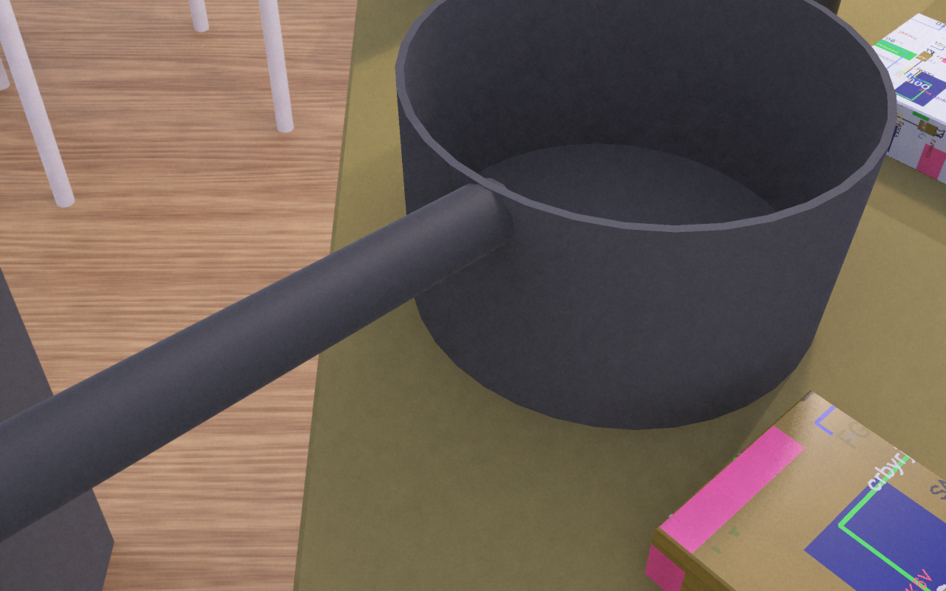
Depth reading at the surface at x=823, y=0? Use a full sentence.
From where the picture was taken, the surface at x=823, y=0 is about 0.523 m away.
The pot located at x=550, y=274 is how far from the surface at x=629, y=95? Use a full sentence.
The pot located at x=550, y=274 lies at a distance from the surface at x=629, y=95 of about 0.167 m.
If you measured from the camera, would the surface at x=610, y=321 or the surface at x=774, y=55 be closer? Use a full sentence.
From the camera's viewpoint, the closer of the surface at x=610, y=321 and the surface at x=774, y=55 is the surface at x=610, y=321.
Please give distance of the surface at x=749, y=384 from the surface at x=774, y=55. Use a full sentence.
The distance from the surface at x=749, y=384 to the surface at x=774, y=55 is 0.138 m.
